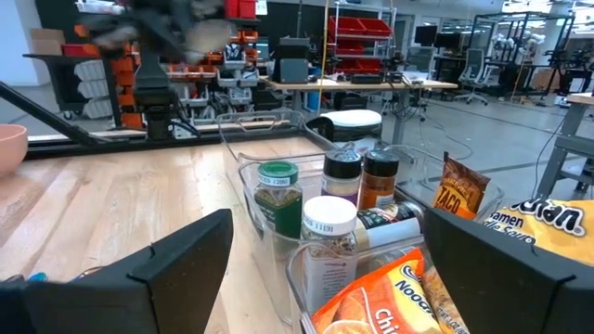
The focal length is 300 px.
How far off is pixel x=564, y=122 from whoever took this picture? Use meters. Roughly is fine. 2.08 m.
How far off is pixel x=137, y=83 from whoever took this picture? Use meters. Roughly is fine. 0.64 m.
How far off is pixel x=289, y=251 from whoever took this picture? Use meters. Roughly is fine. 0.25 m.
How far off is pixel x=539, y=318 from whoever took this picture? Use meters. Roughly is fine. 0.06 m.
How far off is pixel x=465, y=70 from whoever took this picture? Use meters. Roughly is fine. 5.17 m.
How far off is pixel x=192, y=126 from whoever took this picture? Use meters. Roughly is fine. 0.77 m.
